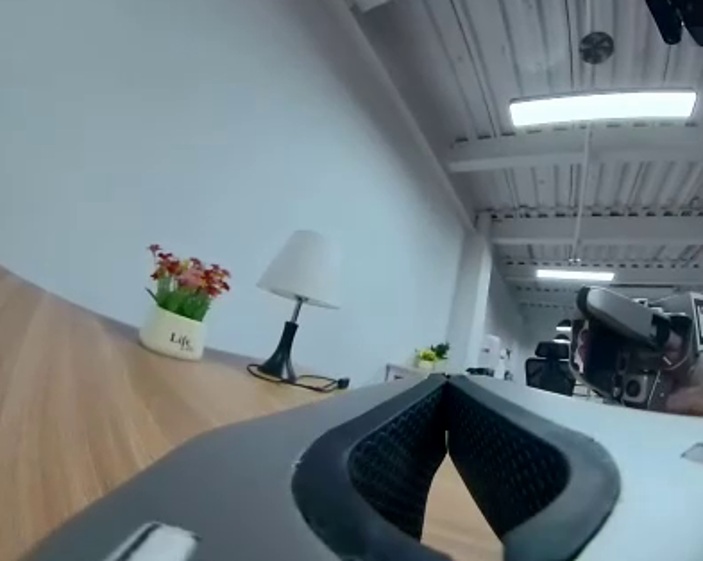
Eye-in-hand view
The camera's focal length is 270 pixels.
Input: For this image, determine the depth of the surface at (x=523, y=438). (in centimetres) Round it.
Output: Around 6 centimetres
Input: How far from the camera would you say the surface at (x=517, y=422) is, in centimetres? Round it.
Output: Around 6 centimetres
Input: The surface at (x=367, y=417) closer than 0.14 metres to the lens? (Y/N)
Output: Y
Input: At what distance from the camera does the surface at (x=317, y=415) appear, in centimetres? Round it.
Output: Around 8 centimetres
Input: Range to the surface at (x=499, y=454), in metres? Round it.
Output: Around 0.07 metres
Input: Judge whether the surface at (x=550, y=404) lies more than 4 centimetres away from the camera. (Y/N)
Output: Y
